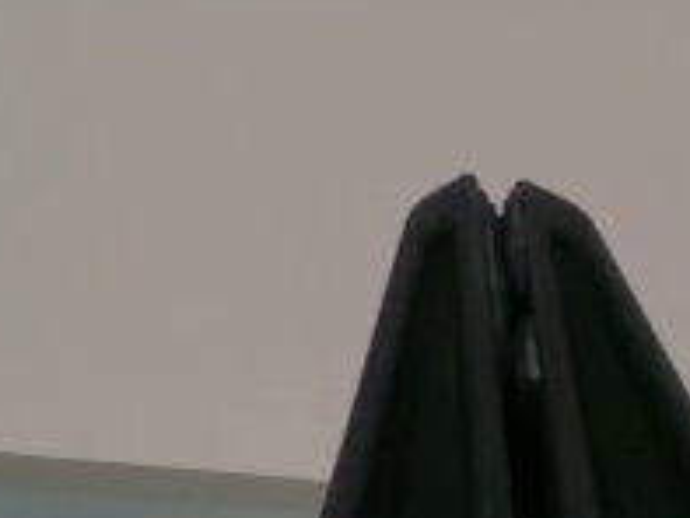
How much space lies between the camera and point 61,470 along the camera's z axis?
15.98 inches

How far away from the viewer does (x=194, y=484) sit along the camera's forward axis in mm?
400

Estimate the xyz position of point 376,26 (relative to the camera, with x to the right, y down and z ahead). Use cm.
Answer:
(1.7, -12.3, 60.5)

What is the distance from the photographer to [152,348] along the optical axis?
437mm

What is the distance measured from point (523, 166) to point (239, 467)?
199 mm

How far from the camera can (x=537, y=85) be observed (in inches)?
21.99

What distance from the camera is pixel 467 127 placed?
0.53m

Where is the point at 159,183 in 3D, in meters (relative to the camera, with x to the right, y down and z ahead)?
(-0.081, -0.033, 0.510)

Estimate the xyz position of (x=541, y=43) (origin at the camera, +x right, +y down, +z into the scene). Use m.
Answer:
(0.102, -0.111, 0.586)

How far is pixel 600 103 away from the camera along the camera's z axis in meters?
0.55

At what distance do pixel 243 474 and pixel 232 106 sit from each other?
21.7cm

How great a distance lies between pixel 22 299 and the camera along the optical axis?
46.2 cm

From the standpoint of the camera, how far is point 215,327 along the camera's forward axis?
0.44m

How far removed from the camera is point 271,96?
559mm
